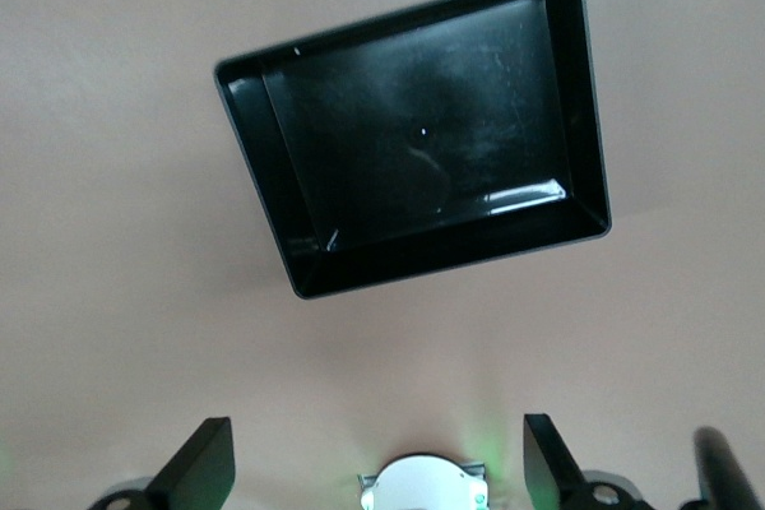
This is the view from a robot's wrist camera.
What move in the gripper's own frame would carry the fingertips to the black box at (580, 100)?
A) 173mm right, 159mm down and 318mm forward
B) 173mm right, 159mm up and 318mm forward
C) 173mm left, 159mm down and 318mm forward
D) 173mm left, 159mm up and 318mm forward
B)

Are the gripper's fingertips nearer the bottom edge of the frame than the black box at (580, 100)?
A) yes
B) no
A)

